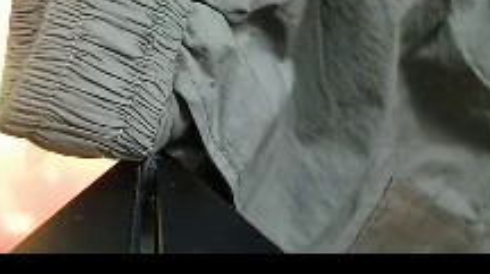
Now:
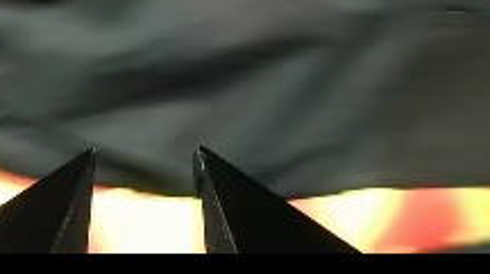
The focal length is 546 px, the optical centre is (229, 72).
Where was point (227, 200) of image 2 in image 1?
on the gripper
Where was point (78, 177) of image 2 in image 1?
on the gripper
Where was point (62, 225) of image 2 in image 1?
on the gripper
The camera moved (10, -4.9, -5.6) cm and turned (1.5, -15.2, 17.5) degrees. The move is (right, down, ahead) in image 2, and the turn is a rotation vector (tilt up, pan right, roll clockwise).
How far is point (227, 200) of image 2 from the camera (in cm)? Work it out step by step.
In image 1: it moves with the camera, so can't triangulate
Estimated depth ≈ 12.5 cm
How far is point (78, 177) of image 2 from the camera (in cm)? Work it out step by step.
In image 1: it moves with the camera, so can't triangulate
Estimated depth ≈ 13.4 cm
